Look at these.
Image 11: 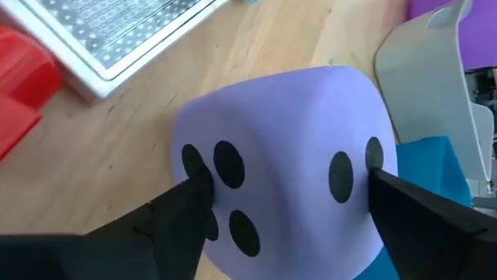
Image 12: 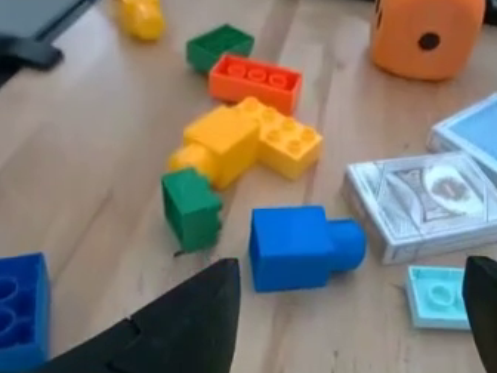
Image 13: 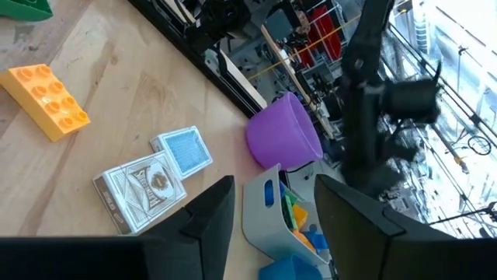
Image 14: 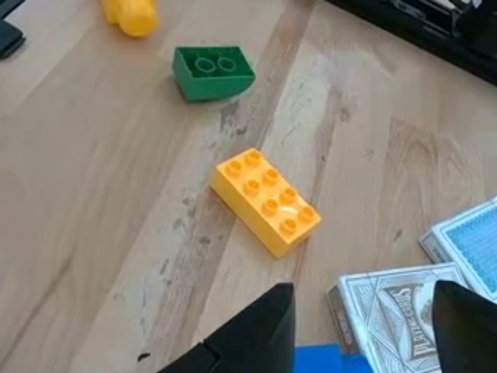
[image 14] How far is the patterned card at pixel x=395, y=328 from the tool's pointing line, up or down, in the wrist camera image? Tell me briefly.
9.5cm down relative to the gripper axis.
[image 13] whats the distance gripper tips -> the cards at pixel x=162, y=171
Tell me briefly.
I'd put it at 22.0cm.
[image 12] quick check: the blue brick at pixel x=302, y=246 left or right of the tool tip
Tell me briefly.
For the blue brick at pixel x=302, y=246, it's left.
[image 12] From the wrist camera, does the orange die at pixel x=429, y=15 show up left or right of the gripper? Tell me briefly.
Should be right.
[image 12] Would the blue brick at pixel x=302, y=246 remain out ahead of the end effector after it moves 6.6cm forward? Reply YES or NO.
YES
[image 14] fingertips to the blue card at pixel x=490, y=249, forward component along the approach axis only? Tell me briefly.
Estimated 20.7cm.
